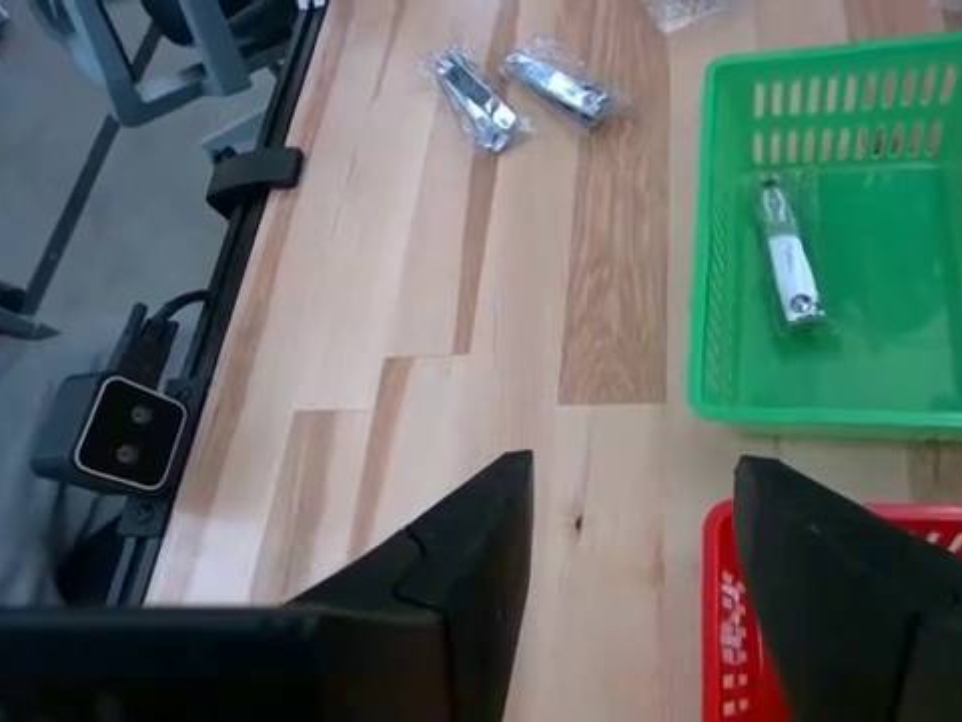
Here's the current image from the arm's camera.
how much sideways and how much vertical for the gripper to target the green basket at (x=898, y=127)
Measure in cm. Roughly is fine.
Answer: The in-plane displacement between the gripper axis and the green basket at (x=898, y=127) amounts to 12 cm to the right and 5 cm up.
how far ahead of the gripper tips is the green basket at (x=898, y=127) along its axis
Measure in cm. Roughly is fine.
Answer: The remaining forward travel before the fingers are even with the green basket at (x=898, y=127) is 19 cm.
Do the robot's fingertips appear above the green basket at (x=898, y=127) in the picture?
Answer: No.
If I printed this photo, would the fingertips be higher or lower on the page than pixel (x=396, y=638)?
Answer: The fingertips are higher in the photo.
